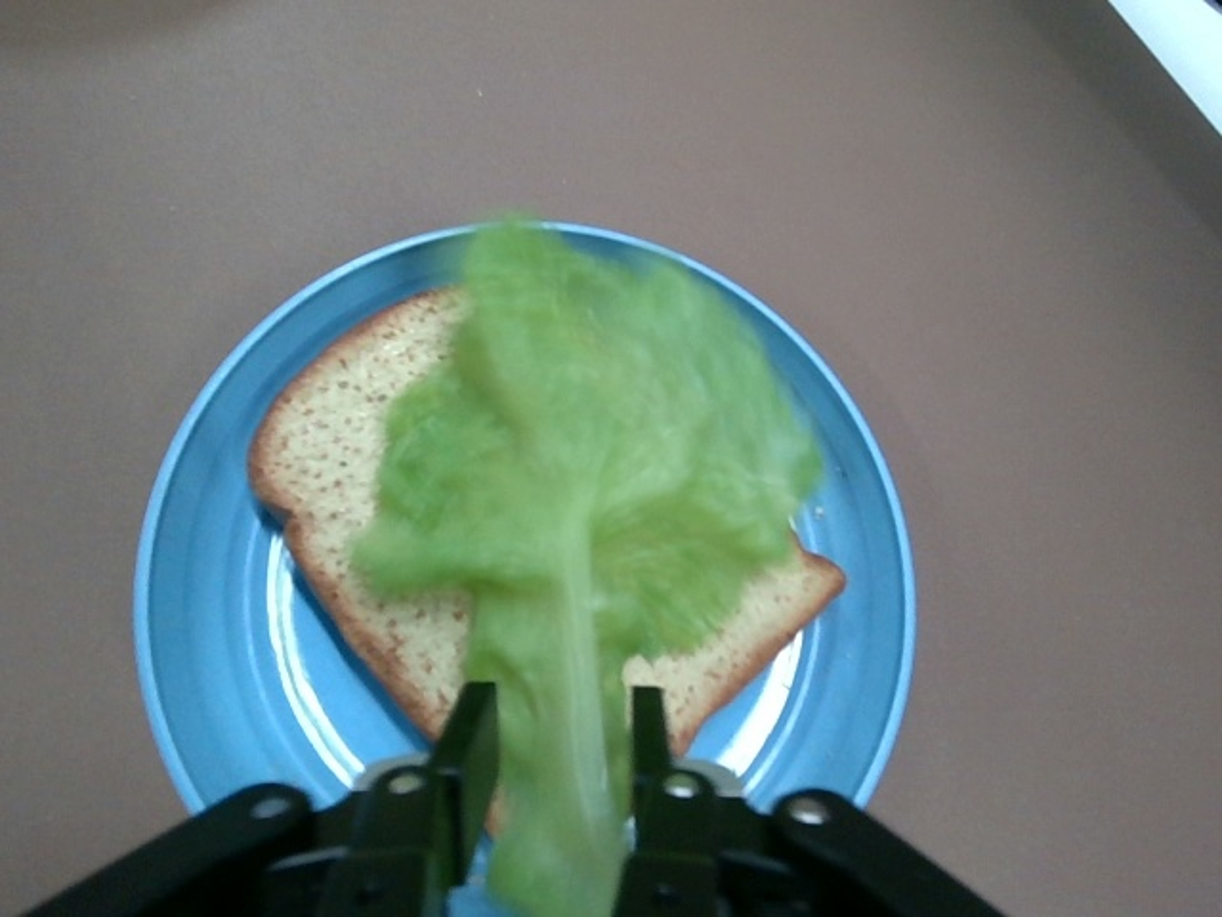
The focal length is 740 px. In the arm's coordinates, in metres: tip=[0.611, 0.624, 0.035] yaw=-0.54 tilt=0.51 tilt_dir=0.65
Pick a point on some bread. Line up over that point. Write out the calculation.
Bread: pixel (316, 449)
Going straight down, the gripper lands at: (567, 730)
Offset right in the picture ~ -0.064 m
Offset up in the picture ~ 0.069 m
Picture right, in the arm's axes = (cos(yaw), sin(yaw)) = (cos(-0.54), sin(-0.54)) = (0.858, -0.514)
Picture up, in the arm's axes = (-sin(yaw), cos(yaw)) = (0.514, 0.858)
Move = offset right * picture right + offset up * picture up = -0.064 * (0.858, -0.514) + 0.069 * (0.514, 0.858) = (-0.019, 0.092) m
New position = tip + move = (0.611, 0.624) + (-0.019, 0.092) = (0.592, 0.716) m
Length of the move = sqrt((-0.019)**2 + 0.092**2) = 0.094 m
Lined up to begin with (within 0.02 m)? 0.094 >= 0.02, so no
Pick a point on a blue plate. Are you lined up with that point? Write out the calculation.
Blue plate: pixel (256, 696)
Going straight down, the gripper lands at: (567, 730)
Offset right in the picture ~ -0.070 m
Offset up in the picture ~ 0.008 m
Picture right, in the arm's axes = (cos(yaw), sin(yaw)) = (cos(-0.54), sin(-0.54)) = (0.858, -0.514)
Picture up, in the arm's axes = (-sin(yaw), cos(yaw)) = (0.514, 0.858)
Move = offset right * picture right + offset up * picture up = -0.070 * (0.858, -0.514) + 0.008 * (0.514, 0.858) = (-0.056, 0.043) m
New position = tip + move = (0.611, 0.624) + (-0.056, 0.043) = (0.555, 0.667) m
Length of the move = sqrt((-0.056)**2 + 0.043**2) = 0.071 m
Lined up (within 0.02 m)? 0.071 >= 0.02, so no
